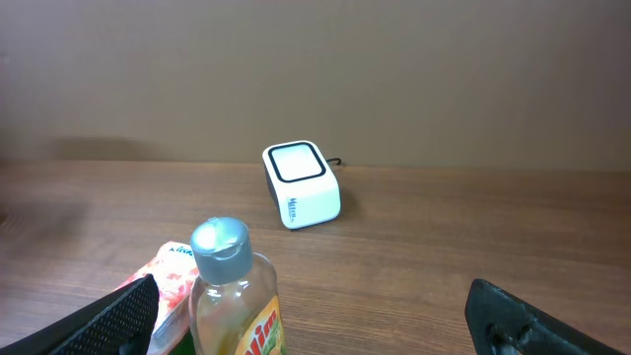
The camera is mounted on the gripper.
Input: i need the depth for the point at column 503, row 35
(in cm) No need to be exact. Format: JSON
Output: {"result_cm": 49}
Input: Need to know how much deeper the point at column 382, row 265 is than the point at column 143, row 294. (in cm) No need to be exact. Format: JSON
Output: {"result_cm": 29}
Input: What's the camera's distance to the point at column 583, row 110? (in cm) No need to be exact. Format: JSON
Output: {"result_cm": 51}
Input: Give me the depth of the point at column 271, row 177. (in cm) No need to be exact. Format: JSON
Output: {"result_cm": 46}
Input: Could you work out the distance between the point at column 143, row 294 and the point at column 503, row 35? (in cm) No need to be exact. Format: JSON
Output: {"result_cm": 58}
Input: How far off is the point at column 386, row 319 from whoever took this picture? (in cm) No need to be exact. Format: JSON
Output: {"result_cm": 31}
